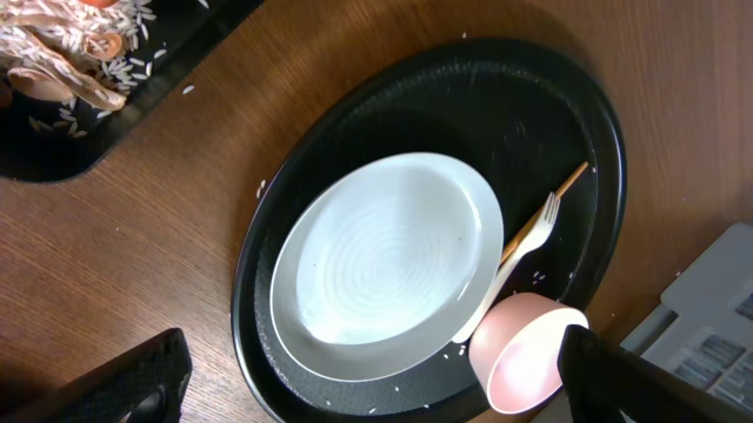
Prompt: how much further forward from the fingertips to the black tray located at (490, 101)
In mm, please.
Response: 211 mm.

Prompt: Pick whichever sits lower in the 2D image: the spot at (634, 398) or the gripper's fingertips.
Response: The spot at (634, 398).

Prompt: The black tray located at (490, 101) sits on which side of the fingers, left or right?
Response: Right.

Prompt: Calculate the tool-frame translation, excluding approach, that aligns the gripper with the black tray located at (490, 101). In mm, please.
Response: 81 mm right, 23 mm up.

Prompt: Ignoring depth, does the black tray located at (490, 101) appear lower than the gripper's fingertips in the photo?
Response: No.

